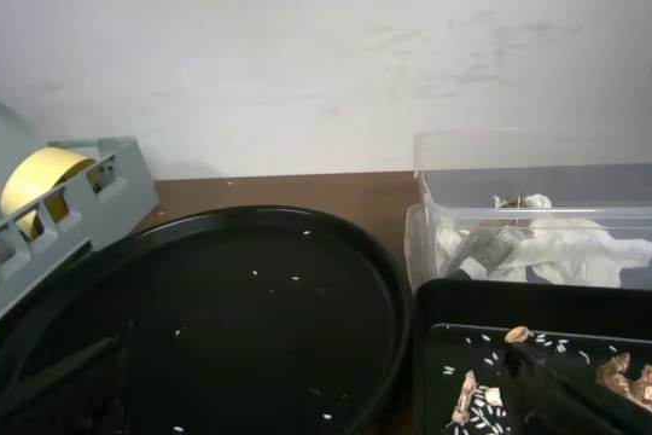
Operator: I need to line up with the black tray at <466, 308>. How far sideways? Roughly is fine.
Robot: right 5 inches
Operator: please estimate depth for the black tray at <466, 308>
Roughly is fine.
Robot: 12 inches
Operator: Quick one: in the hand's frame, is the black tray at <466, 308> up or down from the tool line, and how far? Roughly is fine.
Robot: down 5 inches
